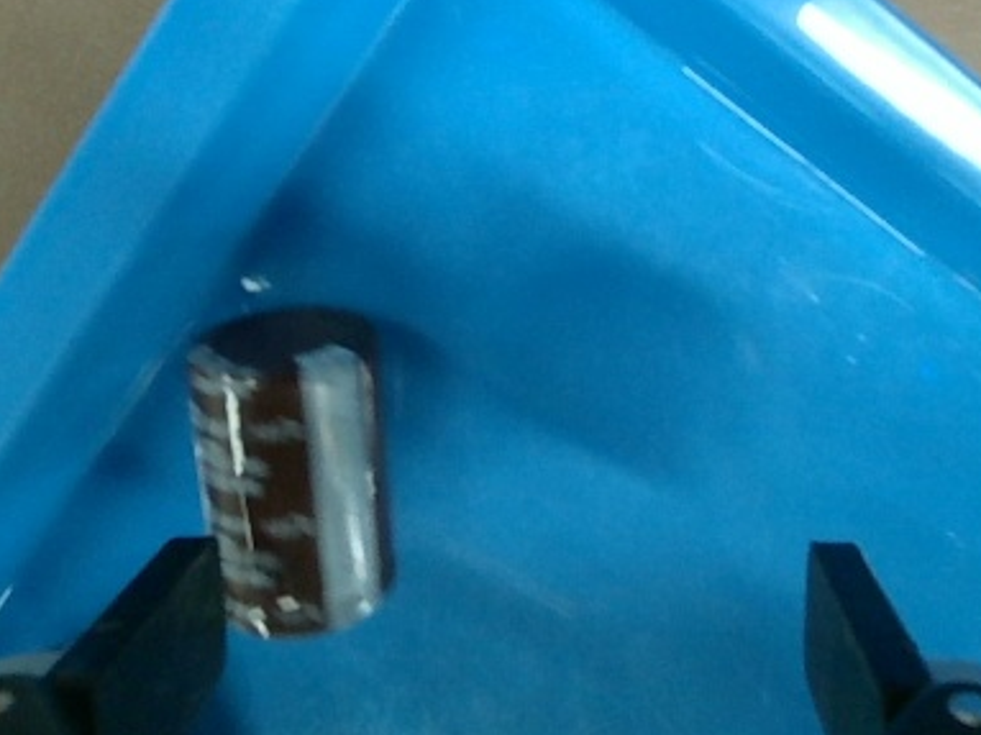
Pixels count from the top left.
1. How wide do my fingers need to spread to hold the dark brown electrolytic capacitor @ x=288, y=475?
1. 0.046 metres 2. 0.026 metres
2. 0.026 metres
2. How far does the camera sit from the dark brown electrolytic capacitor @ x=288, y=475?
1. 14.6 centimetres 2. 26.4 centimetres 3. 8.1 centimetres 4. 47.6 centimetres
1. 14.6 centimetres
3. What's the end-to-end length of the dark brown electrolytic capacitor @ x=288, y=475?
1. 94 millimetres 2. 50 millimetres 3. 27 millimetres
2. 50 millimetres
